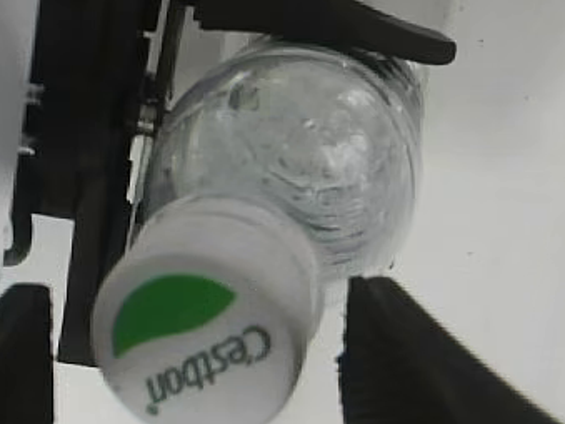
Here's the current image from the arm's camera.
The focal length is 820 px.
* **horizontal and vertical fingertip correction for the cap at <199, 343>:** 0 mm left / 1 mm down
